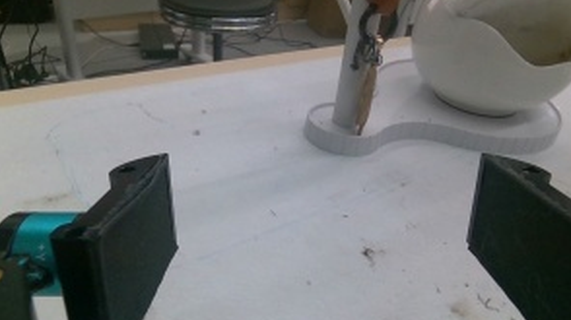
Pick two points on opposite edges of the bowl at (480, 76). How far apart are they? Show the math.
True size ≈ 12.6 cm
Opposite edges: (421, 5), (554, 95)
Apparent size = sqrt((554 - 421)^2 + (95 - 5)^2) = 161 px
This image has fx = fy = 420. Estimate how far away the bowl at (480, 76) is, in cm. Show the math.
Depth = focal length * true size / apparent size = 420 * 12.6 / 161 = 32.9 cm
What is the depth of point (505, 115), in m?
0.353
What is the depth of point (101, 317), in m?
0.071
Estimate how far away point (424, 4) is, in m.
0.348
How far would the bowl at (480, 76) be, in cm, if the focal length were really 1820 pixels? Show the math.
Depth = focal length * true size / apparent size = 1820 * 12.6 / 161 = 142.4 cm
